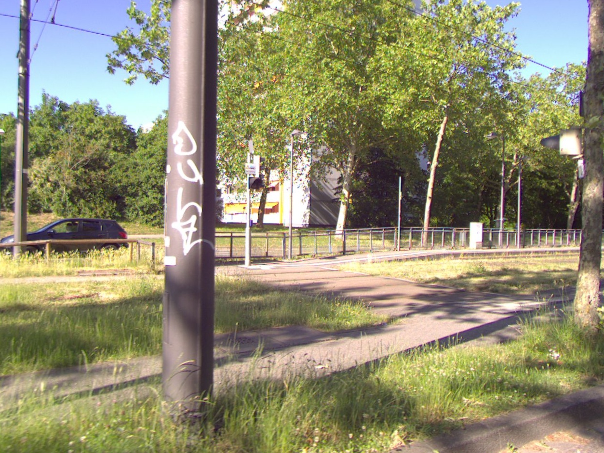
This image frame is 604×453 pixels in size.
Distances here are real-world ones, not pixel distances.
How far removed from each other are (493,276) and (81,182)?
1193 inches

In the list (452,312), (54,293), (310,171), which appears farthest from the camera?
(310,171)

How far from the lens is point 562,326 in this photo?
5.60 metres

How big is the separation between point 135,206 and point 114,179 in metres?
2.63

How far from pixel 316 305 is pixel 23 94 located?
1071 cm

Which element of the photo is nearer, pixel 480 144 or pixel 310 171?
pixel 480 144

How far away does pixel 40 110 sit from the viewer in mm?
42706

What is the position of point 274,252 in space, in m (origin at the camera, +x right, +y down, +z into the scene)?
(-1.03, 0.90, 17.07)

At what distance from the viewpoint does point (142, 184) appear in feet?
121

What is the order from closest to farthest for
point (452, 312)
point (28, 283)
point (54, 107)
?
1. point (452, 312)
2. point (28, 283)
3. point (54, 107)

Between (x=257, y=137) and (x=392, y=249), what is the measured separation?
1670 centimetres

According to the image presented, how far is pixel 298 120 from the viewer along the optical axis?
31.8 m

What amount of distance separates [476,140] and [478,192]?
21714mm

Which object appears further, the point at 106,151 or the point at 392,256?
the point at 106,151

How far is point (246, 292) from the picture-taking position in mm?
8750

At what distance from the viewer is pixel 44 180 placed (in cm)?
3460

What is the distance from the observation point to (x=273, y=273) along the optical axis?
481 inches

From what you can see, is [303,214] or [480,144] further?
[303,214]

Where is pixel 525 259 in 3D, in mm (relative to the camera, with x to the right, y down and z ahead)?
(8488, 1186, 19331)

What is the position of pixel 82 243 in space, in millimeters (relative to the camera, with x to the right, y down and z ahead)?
(-7487, 557, 15447)

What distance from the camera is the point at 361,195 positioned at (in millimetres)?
54249

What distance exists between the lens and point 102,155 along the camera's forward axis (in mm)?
38763

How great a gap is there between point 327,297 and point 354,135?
102ft
